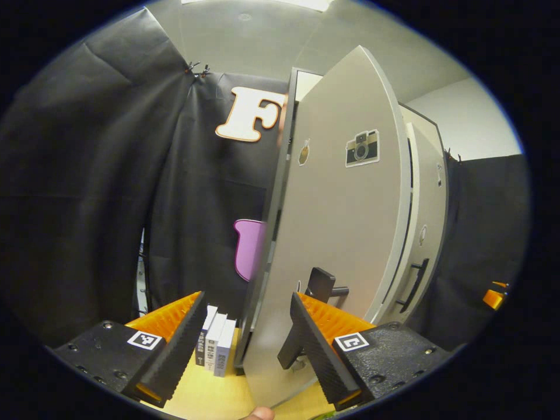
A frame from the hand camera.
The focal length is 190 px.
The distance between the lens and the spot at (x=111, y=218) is 35.5 centimeters.
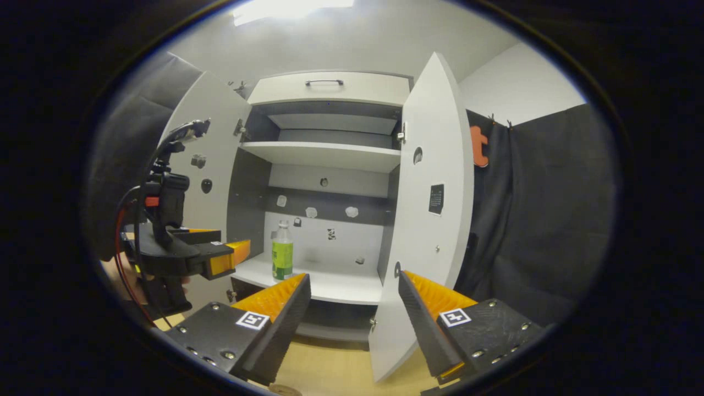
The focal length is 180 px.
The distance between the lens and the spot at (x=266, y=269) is 56.1 centimeters.
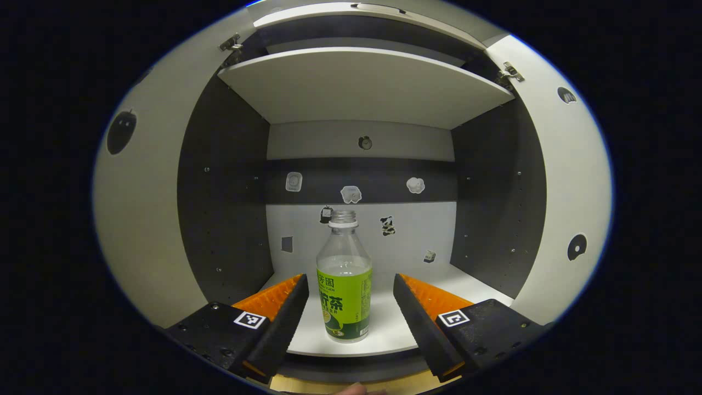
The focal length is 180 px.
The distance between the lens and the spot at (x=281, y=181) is 37.7 centimeters.
